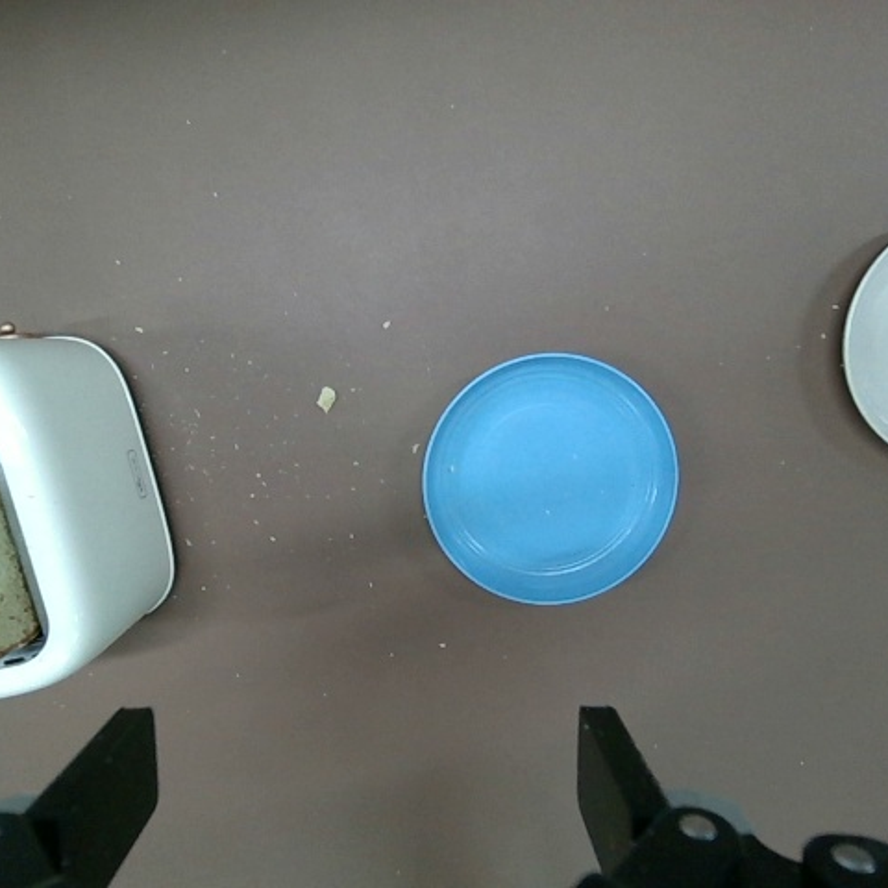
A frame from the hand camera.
### To approach the white toaster @ <41, 406>, should a gripper at the image's centre head right or left in the picture?
Left.

### If the robot shifts sideways to the camera's left, does it go toward or away from the white toaster @ <41, 406>?
Toward.

